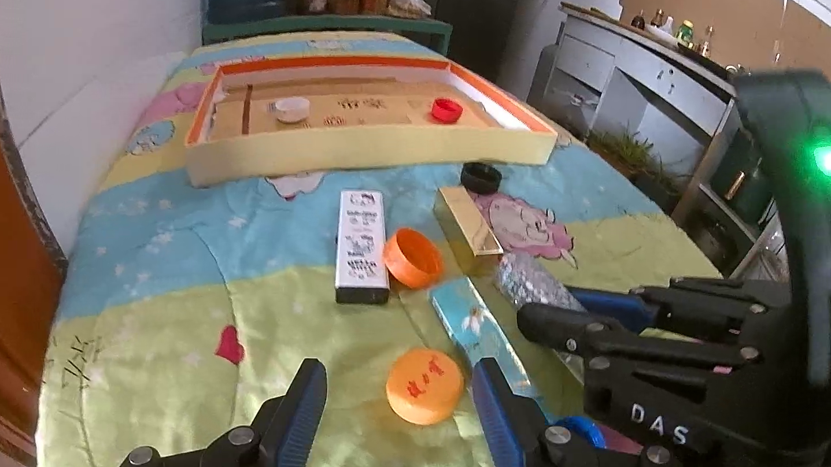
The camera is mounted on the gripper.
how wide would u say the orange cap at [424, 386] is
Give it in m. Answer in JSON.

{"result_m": 0.030}

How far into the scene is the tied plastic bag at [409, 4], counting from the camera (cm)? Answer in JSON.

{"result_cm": 93.3}

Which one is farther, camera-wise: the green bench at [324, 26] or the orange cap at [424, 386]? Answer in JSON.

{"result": "green bench"}

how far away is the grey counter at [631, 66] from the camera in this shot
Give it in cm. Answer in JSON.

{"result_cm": 95.4}

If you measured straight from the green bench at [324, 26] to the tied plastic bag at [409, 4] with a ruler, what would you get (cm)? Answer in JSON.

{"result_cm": 30.4}

